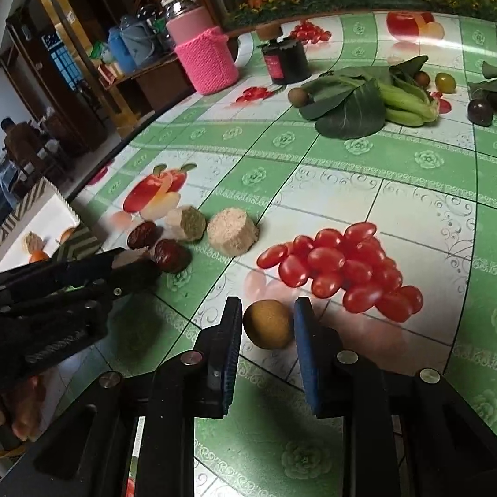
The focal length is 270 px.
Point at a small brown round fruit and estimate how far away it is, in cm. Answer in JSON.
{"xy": [267, 323], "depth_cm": 11.5}
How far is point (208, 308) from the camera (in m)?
0.155
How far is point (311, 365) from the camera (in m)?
0.077
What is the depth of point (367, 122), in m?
0.205
